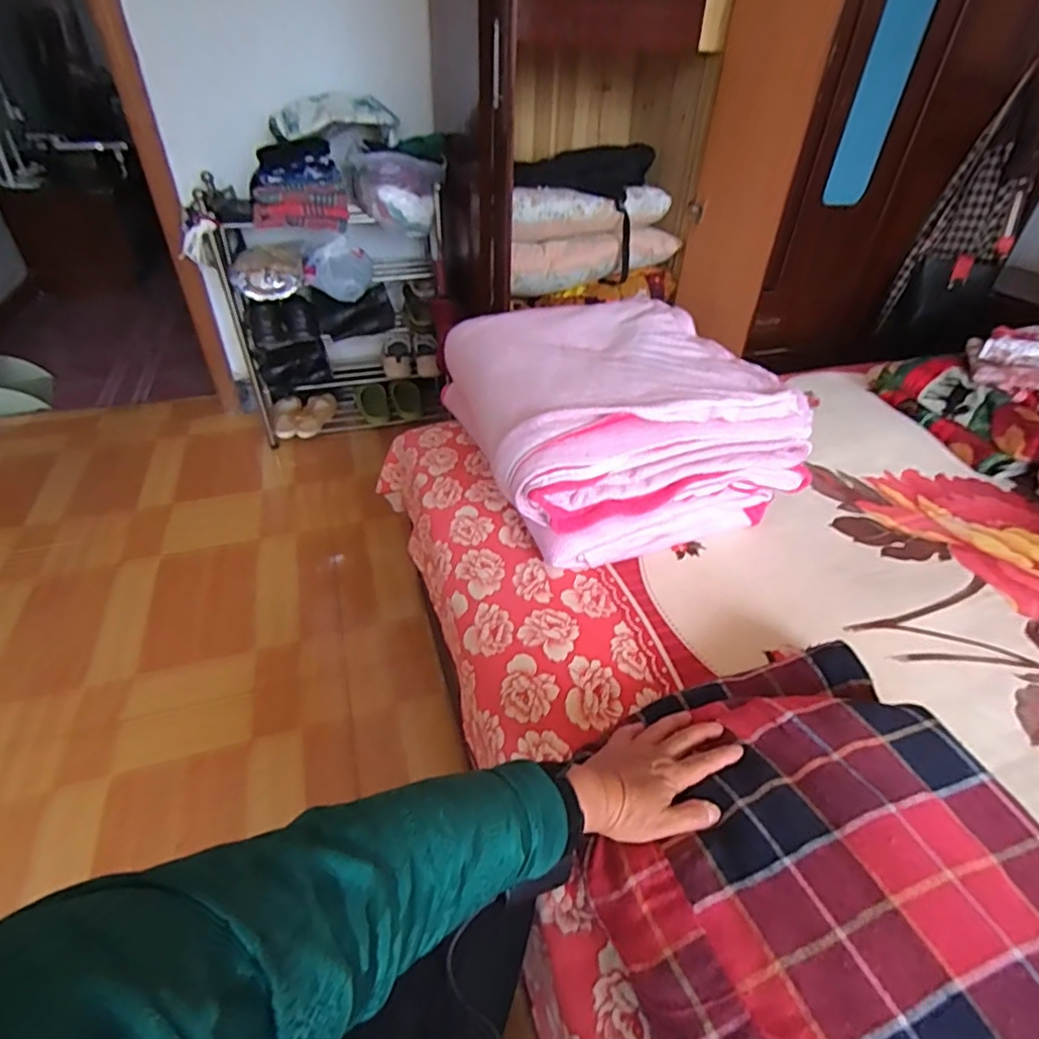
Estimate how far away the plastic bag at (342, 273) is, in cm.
160.9
